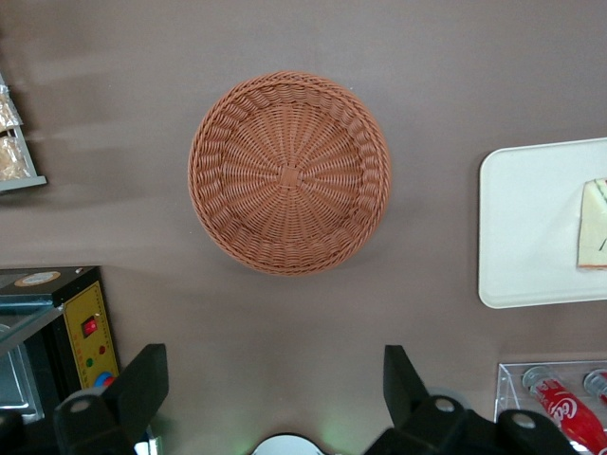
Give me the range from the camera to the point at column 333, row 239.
58.1 centimetres
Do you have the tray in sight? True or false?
True
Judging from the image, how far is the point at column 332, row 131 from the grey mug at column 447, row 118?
No grey mug in view
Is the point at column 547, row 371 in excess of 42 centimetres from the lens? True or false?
True
